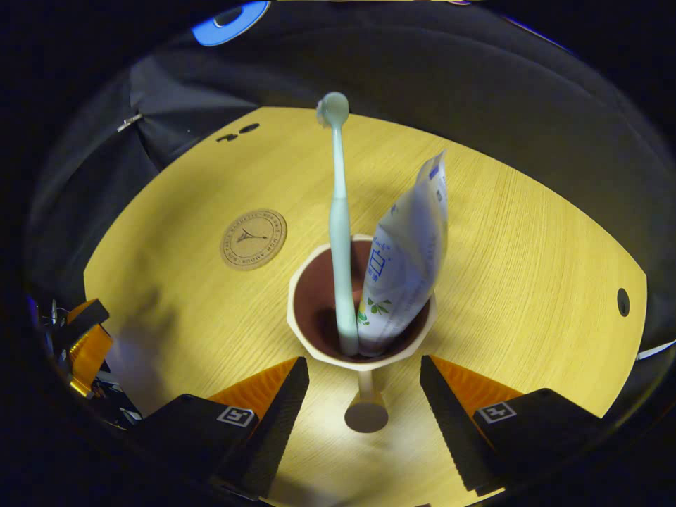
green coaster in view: N
coaster (x, y): x=253, y=239
camera range to the spot at pixel x=487, y=144 (inches): 10.9
